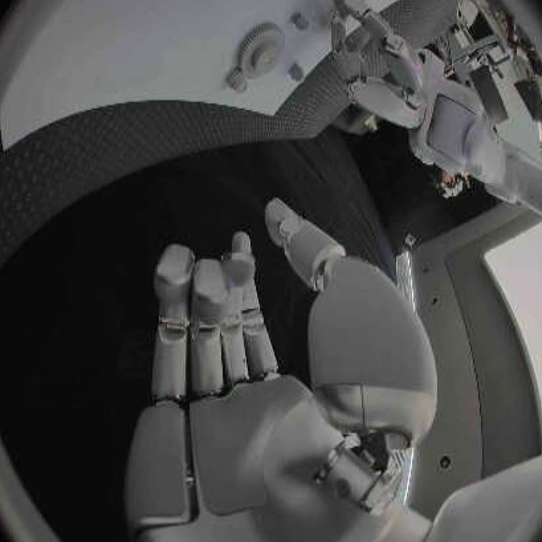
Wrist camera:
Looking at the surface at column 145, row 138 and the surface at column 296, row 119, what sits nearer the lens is the surface at column 145, row 138.
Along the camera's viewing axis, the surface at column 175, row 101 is 15 centimeters out.
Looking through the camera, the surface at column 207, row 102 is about 18 centimeters away.
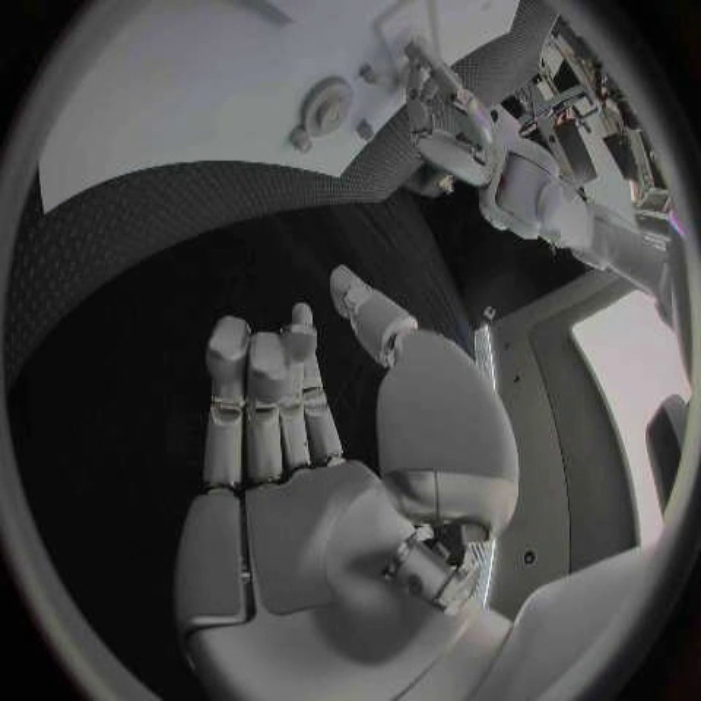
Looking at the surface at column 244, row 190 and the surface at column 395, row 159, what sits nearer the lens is the surface at column 244, row 190.
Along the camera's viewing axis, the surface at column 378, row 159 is 36 centimeters out.
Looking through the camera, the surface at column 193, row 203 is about 14 centimeters away.
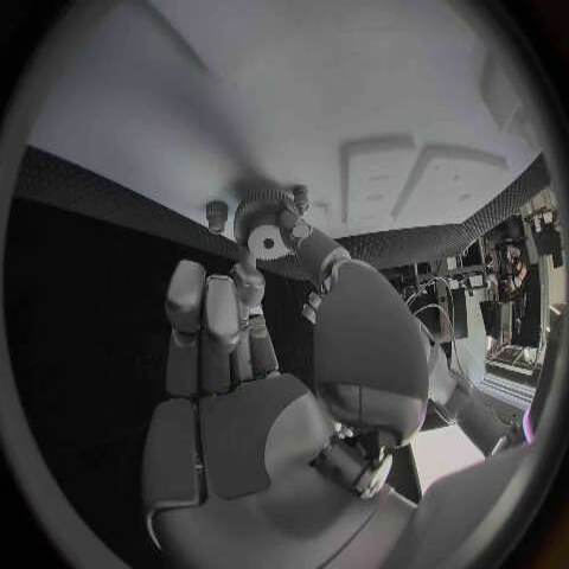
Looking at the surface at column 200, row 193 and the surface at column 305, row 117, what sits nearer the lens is the surface at column 305, row 117.
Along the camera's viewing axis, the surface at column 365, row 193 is 13 centimeters out.
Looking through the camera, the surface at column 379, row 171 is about 10 centimeters away.
